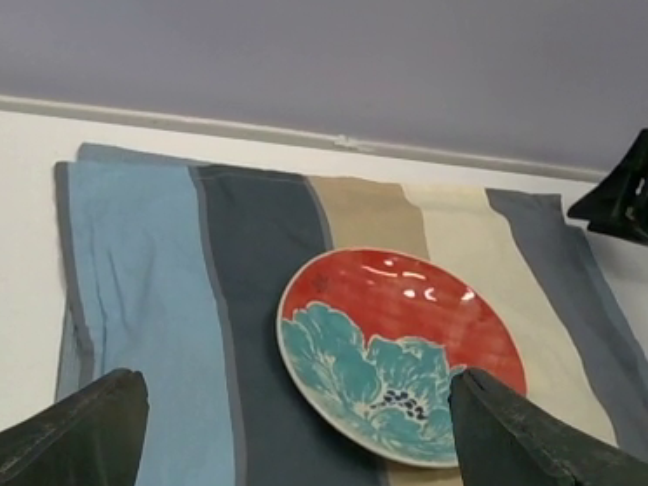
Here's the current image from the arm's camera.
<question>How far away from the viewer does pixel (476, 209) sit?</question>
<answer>28.8 inches</answer>
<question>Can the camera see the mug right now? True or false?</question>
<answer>false</answer>
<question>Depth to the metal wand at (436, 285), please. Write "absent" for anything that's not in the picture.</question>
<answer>absent</answer>
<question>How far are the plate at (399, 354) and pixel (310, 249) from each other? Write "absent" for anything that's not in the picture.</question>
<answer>4.8 inches</answer>
